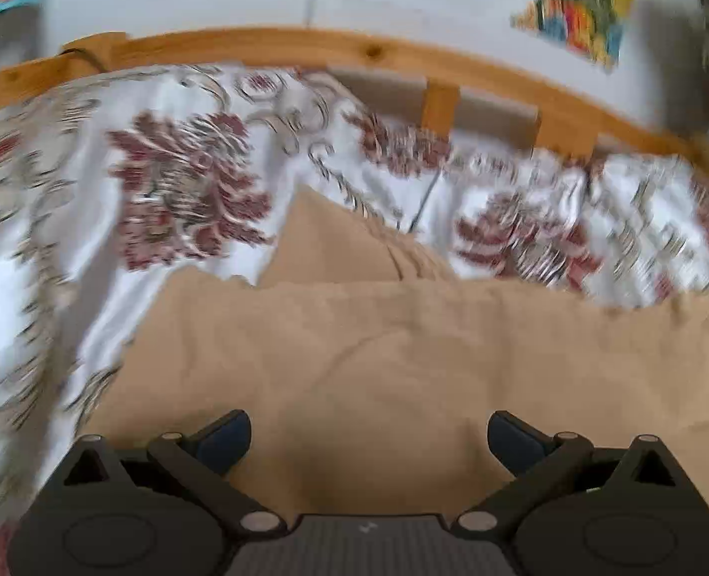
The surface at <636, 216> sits 0.382 m from the camera.
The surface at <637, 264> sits 0.337 m from the camera.
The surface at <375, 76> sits 0.468 m from the camera.
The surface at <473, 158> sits 0.466 m from the camera.
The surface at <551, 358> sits 0.194 m from the camera.
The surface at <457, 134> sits 0.519 m from the camera.
